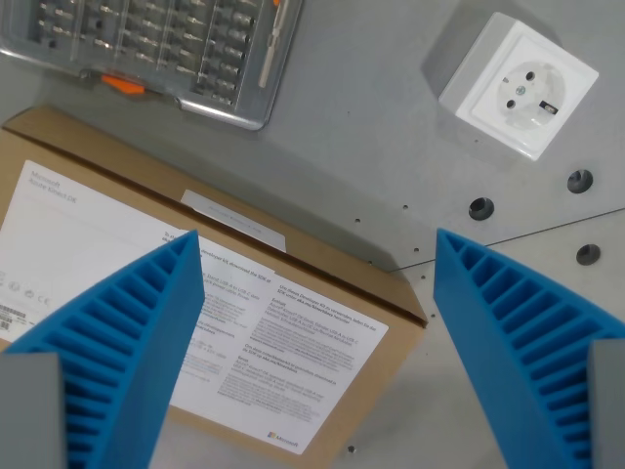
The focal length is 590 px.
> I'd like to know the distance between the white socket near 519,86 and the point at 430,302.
18.1 cm
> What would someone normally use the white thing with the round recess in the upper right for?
It is a power socket, used for plugging in electrical devices.
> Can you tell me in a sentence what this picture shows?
A gripper with blue fingers is above a grey surface holding a Microsoft cardboard box, a clear case of small metal bits and a white power socket.
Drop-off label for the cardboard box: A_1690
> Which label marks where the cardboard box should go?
A_1690
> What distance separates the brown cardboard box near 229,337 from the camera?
40.6 cm
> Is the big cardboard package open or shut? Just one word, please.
Shut
